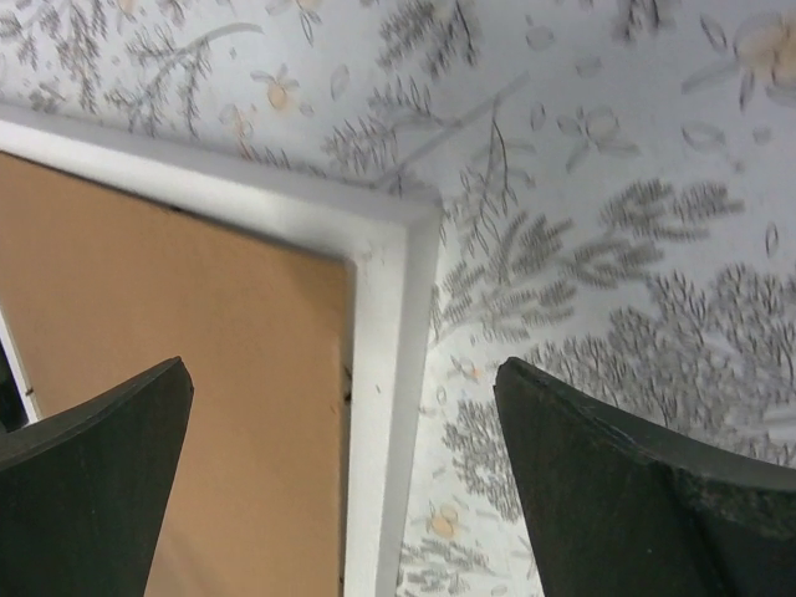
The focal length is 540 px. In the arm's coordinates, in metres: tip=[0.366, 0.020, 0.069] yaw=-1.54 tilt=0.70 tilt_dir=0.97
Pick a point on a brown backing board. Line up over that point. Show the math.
Brown backing board: pixel (132, 285)
Where the gripper would land: (425, 301)
Gap right in the image: about -0.150 m
Gap up in the image: about -0.027 m (measured parallel to the ground, though from here the point appears above the landing spot)
Image right, in the arm's axes = (cos(yaw), sin(yaw)) = (cos(-1.54), sin(-1.54)) = (0.031, -1.000)
Image up, in the arm's axes = (-sin(yaw), cos(yaw)) = (1.000, 0.031)
Move = gap right * image right + gap up * image up = -0.150 * (0.031, -1.000) + (-0.027) * (1.000, 0.031) = (-0.032, 0.149) m
Goal = tip + move = (0.366, 0.020) + (-0.032, 0.149) = (0.334, 0.169) m
Length of the move = sqrt((-0.032)^2 + 0.149^2) = 0.152 m
Lined up before the move (within 0.02 m)? 0.152 >= 0.02, so no
